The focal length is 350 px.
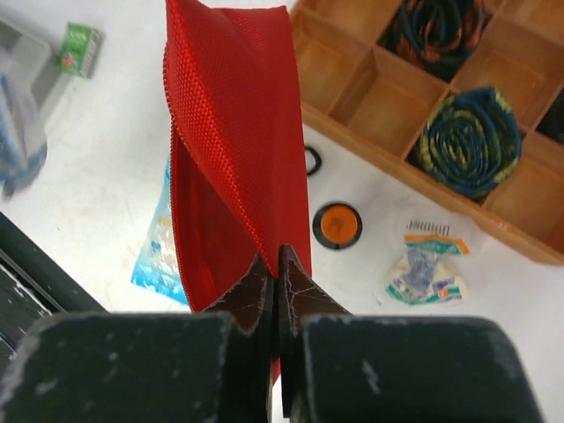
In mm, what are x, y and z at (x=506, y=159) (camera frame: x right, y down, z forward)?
(197, -46, 299)

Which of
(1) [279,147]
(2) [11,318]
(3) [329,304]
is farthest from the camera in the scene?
(2) [11,318]

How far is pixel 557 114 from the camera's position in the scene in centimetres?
30.3

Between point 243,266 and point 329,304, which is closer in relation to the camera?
point 329,304

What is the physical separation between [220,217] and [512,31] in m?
0.353

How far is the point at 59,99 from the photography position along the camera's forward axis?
0.418m

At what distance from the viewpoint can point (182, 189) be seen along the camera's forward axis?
129 millimetres

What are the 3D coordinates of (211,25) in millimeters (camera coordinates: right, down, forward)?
(-18, -48, 87)

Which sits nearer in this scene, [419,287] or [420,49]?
[420,49]

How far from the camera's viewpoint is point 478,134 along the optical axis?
1.039ft

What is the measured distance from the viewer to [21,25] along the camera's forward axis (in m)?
0.431

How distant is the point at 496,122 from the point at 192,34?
306mm

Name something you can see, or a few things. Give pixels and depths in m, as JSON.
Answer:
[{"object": "pouch", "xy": [238, 149], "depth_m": 0.096}]

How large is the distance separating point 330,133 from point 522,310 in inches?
10.34

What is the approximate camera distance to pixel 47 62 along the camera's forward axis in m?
0.400

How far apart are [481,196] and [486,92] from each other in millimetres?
91

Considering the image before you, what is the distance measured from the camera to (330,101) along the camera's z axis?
37.4 centimetres

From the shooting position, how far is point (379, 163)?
0.350 meters
